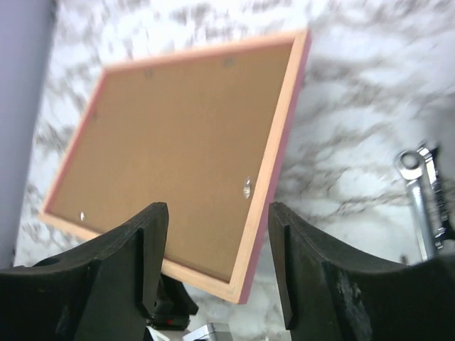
what sideways move puts the gripper in line with the brown board near (174, 129), in inches? A rough figure will do. Answer in JSON. Positive means right.
Answer:
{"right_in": -3}
tcp to the brown board near (174, 129) along the approach axis, how far
(in inches) A rough figure will do. Answer in JSON.
Answer:
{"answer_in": 10}
